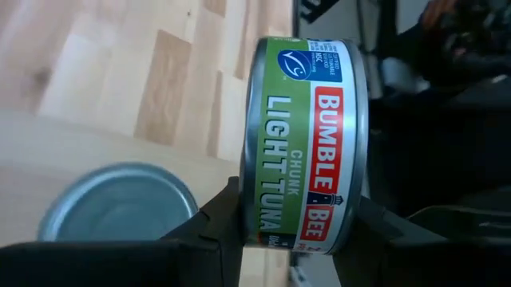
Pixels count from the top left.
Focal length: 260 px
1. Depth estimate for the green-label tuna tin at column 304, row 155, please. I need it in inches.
The green-label tuna tin at column 304, row 155 sits about 2.7 in away.
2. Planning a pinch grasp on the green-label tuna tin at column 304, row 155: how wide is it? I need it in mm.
32 mm
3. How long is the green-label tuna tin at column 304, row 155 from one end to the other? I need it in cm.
6.6 cm end to end.
